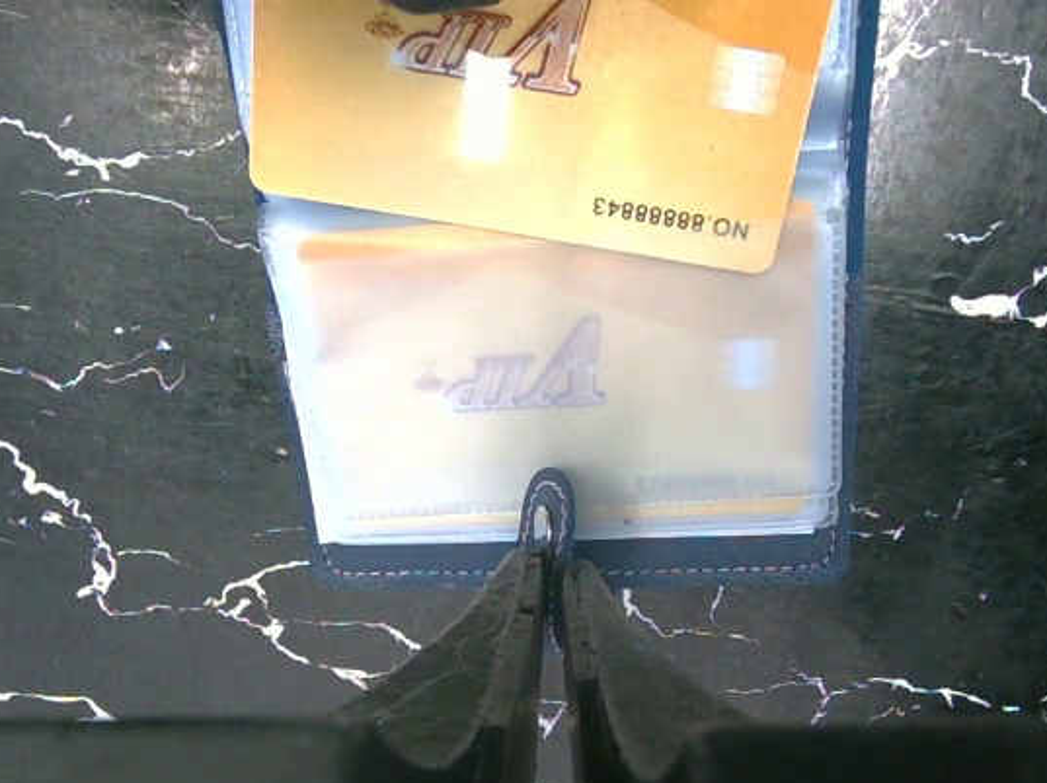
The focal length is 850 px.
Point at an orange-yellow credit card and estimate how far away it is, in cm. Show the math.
Location: (580, 121)
Edges: (250, 136), (802, 136)
Size in the image = 802 - 250 = 552 px
Real size ≈ 8.6 cm
Distance = focal length · real size / size in the image = 850 · 8.6 / 552 = 13.2 cm
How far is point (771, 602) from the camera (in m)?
0.17
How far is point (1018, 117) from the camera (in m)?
0.14
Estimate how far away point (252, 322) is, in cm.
15.7
